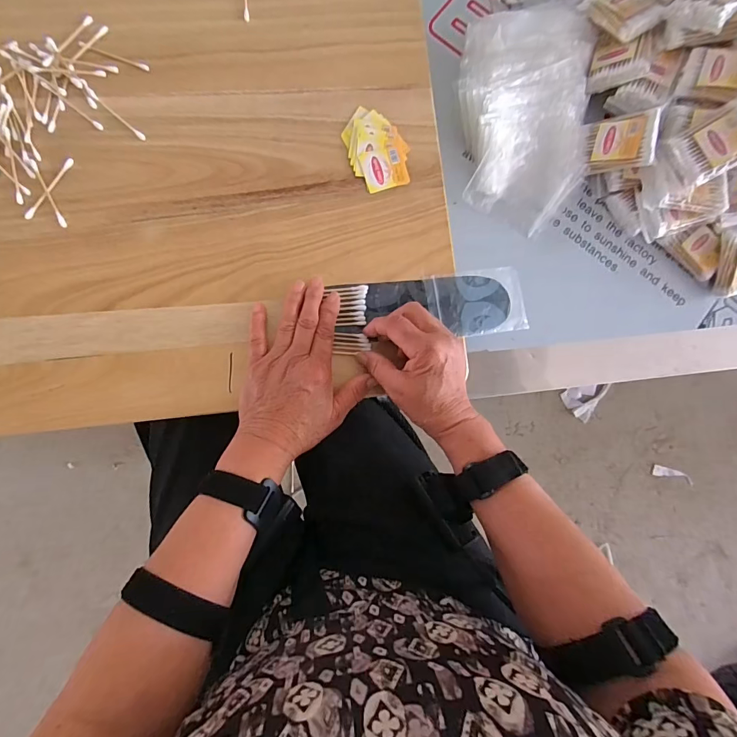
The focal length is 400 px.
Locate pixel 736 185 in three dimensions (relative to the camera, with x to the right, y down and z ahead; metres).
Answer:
(0.410, -0.206, 0.475)

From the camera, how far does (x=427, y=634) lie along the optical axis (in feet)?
0.790

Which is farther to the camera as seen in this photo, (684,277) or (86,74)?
(684,277)

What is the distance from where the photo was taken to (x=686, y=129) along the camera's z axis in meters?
0.437

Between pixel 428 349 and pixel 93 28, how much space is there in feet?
1.479

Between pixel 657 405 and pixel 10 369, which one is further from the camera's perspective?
pixel 657 405

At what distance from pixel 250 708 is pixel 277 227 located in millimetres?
364

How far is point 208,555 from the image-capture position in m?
0.277

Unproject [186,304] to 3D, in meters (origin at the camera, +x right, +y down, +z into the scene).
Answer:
(-0.178, -0.063, 0.377)

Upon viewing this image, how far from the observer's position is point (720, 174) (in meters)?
0.436

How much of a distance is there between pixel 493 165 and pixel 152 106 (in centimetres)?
36.3

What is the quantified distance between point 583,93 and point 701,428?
0.860 meters

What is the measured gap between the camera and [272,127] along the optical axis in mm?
399

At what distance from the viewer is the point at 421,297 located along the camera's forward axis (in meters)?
0.403

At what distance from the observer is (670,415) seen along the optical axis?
3.209ft

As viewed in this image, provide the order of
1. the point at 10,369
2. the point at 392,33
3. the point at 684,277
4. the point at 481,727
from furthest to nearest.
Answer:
the point at 684,277, the point at 392,33, the point at 10,369, the point at 481,727

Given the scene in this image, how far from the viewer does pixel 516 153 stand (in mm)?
453

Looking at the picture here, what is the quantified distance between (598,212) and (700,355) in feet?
0.674

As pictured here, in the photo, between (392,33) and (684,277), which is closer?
(392,33)

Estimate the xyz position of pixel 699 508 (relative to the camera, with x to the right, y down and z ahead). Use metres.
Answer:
(0.746, 0.317, 0.973)

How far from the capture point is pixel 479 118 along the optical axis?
0.441 metres

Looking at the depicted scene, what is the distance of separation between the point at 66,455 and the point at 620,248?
3.376ft

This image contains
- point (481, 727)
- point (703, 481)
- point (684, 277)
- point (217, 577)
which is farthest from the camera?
point (703, 481)
